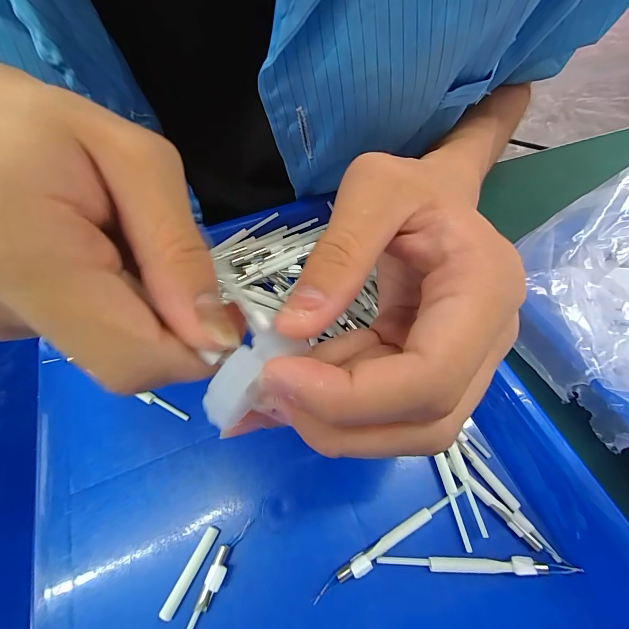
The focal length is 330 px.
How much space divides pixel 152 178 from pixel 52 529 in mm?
164

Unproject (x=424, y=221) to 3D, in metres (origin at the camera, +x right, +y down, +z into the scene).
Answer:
(0.038, -0.032, 0.114)

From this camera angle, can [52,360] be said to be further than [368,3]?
Yes

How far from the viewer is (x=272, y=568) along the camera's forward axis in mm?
141

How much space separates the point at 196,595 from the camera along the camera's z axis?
135 millimetres

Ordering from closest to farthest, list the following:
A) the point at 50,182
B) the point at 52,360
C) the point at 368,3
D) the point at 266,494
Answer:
the point at 50,182
the point at 368,3
the point at 266,494
the point at 52,360

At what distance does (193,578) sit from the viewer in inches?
5.45

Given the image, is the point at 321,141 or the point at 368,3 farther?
the point at 321,141

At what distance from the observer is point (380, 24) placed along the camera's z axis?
0.419 ft

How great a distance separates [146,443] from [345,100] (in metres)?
0.19

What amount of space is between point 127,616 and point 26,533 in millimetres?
58

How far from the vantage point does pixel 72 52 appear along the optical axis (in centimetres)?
14.1

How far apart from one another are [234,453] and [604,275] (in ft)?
0.67

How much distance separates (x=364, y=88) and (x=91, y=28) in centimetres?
12.1

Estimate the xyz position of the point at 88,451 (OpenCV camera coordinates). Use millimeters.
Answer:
(-115, 70, 168)

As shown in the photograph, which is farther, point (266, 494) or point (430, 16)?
point (266, 494)

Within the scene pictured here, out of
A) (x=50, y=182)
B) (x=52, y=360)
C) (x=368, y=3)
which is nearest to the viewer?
(x=50, y=182)

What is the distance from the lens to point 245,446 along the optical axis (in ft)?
0.55

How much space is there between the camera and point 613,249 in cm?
16.2

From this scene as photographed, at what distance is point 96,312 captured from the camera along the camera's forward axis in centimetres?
8.0

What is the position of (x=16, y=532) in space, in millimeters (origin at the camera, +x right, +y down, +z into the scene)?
(-130, 95, 143)

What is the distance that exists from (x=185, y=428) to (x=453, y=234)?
0.508 feet

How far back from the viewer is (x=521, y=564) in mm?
135
